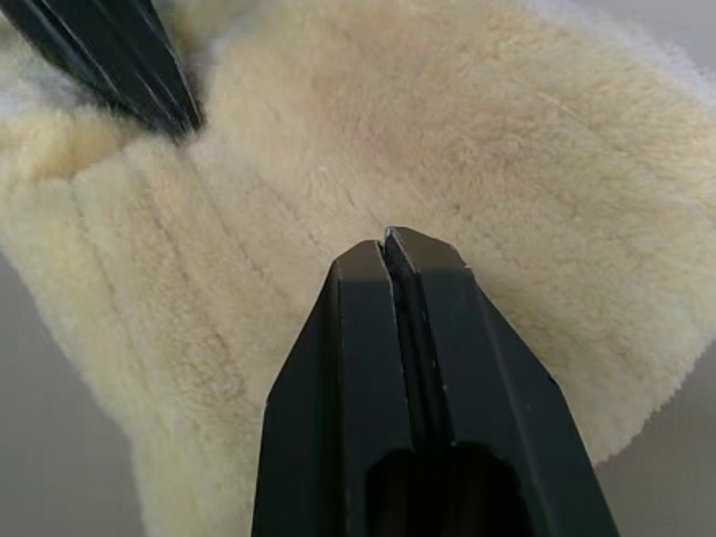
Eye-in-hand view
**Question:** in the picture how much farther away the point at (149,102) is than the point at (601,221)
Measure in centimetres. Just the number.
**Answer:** 2.9

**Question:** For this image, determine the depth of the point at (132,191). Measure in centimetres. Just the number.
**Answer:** 12.1

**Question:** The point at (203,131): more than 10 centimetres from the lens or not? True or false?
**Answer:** true

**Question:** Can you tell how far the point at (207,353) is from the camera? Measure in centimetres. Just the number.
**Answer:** 10.1

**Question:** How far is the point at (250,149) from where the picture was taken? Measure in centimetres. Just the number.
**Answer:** 12.3

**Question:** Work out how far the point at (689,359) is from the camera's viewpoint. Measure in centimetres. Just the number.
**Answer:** 9.4

